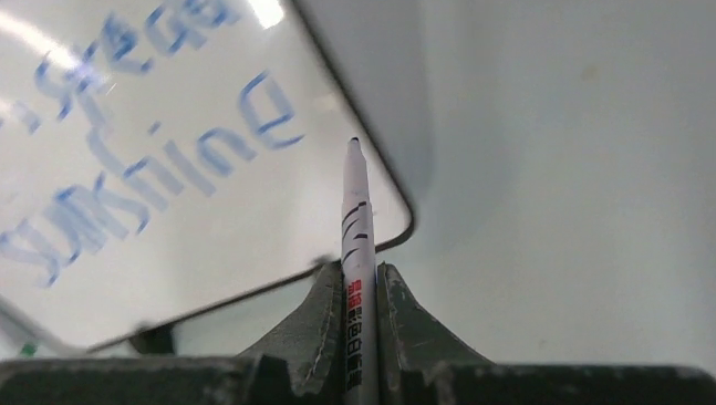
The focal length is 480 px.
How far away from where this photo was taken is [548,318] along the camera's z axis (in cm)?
26.6

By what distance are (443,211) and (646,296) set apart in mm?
121

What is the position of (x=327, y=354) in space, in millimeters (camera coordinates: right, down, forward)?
(-5, 24, 75)

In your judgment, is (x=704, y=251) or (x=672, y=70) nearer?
(x=704, y=251)

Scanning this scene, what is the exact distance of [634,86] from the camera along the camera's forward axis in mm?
269

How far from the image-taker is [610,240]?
26.1 centimetres

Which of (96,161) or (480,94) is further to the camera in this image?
(480,94)

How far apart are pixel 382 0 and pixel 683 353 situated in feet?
0.932

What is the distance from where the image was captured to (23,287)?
32.3 centimetres

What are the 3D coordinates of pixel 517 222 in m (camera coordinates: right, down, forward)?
(0.095, 0.012, 0.281)

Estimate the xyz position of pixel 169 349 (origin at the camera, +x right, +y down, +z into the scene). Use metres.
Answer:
(-0.142, 0.110, 0.355)

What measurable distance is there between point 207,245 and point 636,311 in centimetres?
24.7

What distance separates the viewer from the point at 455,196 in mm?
297

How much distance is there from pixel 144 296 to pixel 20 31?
0.570 ft

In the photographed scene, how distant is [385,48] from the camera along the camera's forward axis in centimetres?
33.0

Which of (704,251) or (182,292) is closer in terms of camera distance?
(704,251)

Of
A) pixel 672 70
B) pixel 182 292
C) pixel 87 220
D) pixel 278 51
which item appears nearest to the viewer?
pixel 278 51

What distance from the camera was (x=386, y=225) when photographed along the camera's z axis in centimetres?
27.4

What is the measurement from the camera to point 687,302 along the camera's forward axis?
0.242 m

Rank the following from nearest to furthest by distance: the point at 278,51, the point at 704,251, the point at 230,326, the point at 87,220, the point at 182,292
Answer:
the point at 278,51 → the point at 704,251 → the point at 87,220 → the point at 182,292 → the point at 230,326

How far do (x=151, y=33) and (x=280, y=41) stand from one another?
0.059 m

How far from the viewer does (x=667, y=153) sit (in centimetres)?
25.7

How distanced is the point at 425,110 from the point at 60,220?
236 millimetres
